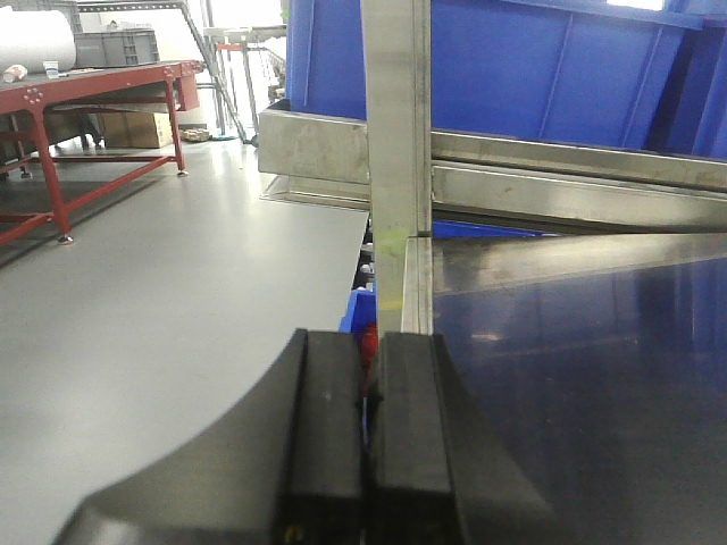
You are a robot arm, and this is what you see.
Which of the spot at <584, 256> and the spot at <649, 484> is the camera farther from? The spot at <584, 256>.
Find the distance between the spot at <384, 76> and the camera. 53.3cm.
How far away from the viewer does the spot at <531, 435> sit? 31.3cm.
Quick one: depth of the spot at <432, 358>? 10.2cm.
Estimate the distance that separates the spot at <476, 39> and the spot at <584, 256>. 27.6cm.
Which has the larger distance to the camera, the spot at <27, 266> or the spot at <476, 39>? The spot at <27, 266>.
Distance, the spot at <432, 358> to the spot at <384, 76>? 46.8cm.
